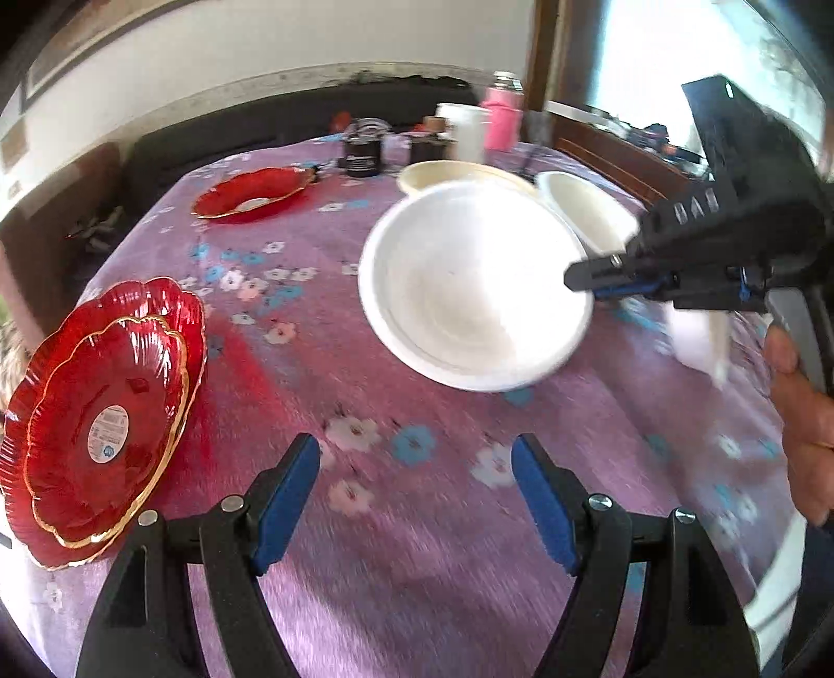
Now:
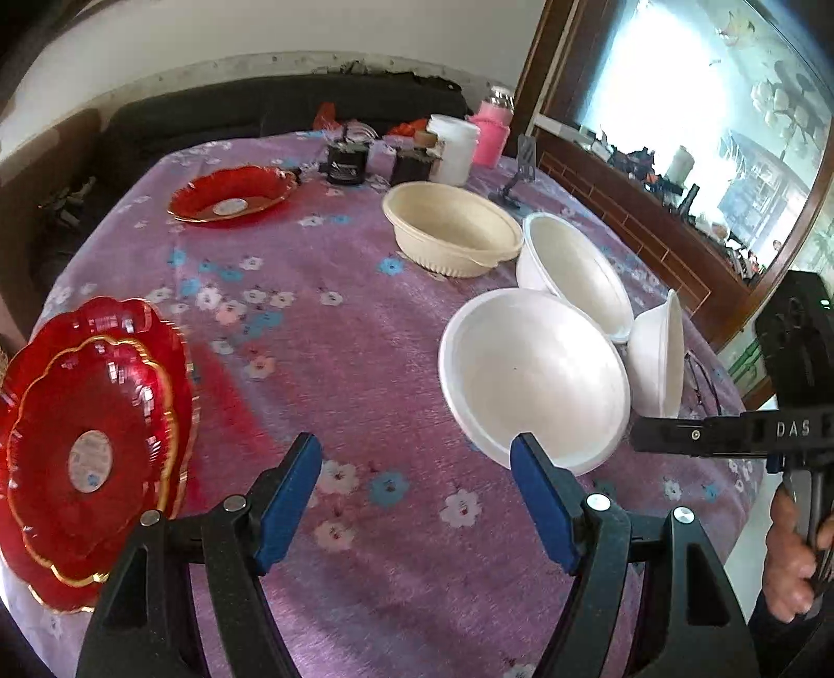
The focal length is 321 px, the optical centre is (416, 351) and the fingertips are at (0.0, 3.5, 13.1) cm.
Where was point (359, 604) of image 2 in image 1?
[375, 575]
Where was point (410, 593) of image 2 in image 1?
[435, 562]
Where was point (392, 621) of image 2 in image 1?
[413, 596]
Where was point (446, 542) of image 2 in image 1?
[478, 503]
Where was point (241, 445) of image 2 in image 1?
[256, 408]
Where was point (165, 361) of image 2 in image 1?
[185, 334]
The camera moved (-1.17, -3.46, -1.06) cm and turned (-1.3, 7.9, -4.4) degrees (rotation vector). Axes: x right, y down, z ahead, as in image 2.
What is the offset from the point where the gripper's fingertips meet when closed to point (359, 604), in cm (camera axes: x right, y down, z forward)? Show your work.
Same point in image 1: (375, 575)
Lens distortion: too large to triangulate
Depth by eye: about 12.0 cm
Right of the camera: about -2.8 cm
Down from the camera: about 12.5 cm
Offset = (right, down, depth) - fingertips = (-2.8, 12.5, 12.0) - (0.0, 3.5, 13.1) = (-2.8, 9.0, -1.1) cm
Between the fingers? no
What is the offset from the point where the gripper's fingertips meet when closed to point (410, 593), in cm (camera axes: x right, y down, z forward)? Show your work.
Same point in image 1: (435, 562)
Lens distortion: too large to triangulate
Depth by eye: about 13.0 cm
Right of the camera: about -0.3 cm
Down from the camera: about 12.3 cm
Offset = (right, down, depth) - fingertips = (-0.3, 12.3, 13.0) - (0.0, 3.5, 13.1) = (-0.3, 8.8, -0.1) cm
Between the fingers? no
